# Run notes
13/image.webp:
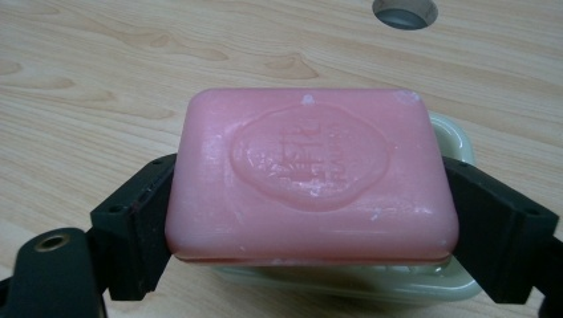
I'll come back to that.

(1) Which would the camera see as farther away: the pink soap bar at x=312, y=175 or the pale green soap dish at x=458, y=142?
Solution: Of the pink soap bar at x=312, y=175 and the pale green soap dish at x=458, y=142, the one farther from the camera is the pale green soap dish.
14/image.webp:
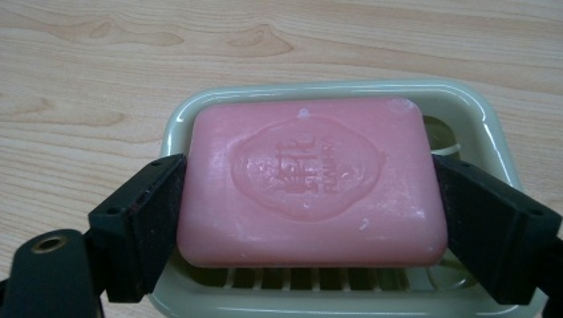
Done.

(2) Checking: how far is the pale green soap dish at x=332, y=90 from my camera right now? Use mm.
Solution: The pale green soap dish at x=332, y=90 appears at a camera distance of 109 millimetres.
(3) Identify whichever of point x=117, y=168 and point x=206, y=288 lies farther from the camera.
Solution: Of point x=117, y=168 and point x=206, y=288, the one with the larger depth is point x=117, y=168.
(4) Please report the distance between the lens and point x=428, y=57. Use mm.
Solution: The camera sees point x=428, y=57 at a depth of 153 millimetres.
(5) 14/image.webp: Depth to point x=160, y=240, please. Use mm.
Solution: Looking through the camera, point x=160, y=240 is about 71 millimetres away.
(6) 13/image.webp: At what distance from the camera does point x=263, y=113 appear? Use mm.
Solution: The camera depth at point x=263, y=113 is 82 millimetres.
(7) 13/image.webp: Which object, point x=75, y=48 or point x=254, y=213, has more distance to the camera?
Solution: Between point x=75, y=48 and point x=254, y=213, the one lying at greater depth is point x=75, y=48.
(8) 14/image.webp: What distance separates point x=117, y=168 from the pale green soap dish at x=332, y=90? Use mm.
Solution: The actual distance between point x=117, y=168 and the pale green soap dish at x=332, y=90 is close to 109 millimetres.
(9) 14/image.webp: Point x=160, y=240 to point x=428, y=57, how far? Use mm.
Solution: Straight-line distance, point x=160, y=240 to point x=428, y=57: 155 millimetres.
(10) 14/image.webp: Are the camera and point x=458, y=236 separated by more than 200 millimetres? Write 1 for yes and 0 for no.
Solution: 0
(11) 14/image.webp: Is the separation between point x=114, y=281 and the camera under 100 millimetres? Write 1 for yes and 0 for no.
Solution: 1
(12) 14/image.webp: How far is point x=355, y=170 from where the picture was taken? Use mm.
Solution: The camera is separated from point x=355, y=170 by 81 millimetres.
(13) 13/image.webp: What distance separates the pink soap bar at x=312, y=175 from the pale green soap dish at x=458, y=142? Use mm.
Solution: The distance separating the pink soap bar at x=312, y=175 and the pale green soap dish at x=458, y=142 is roughly 96 millimetres.
